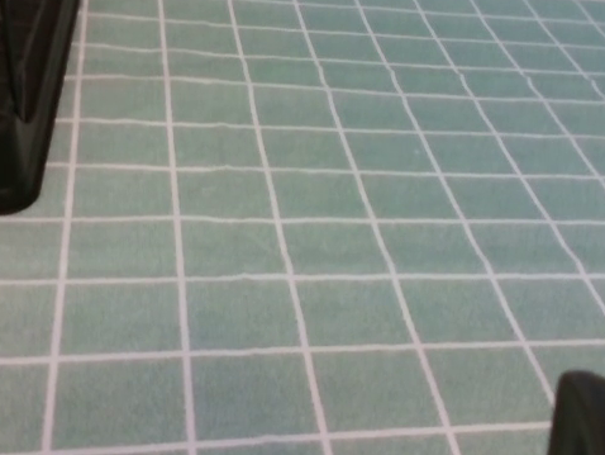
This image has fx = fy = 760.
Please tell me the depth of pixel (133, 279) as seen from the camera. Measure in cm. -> 28.1 cm
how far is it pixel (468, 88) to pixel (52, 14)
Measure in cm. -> 22.0 cm
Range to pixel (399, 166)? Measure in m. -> 0.360 m
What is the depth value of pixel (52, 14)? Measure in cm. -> 36.1 cm
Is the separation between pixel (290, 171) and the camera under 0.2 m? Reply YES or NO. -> NO
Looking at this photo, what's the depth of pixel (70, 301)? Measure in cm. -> 26.9 cm
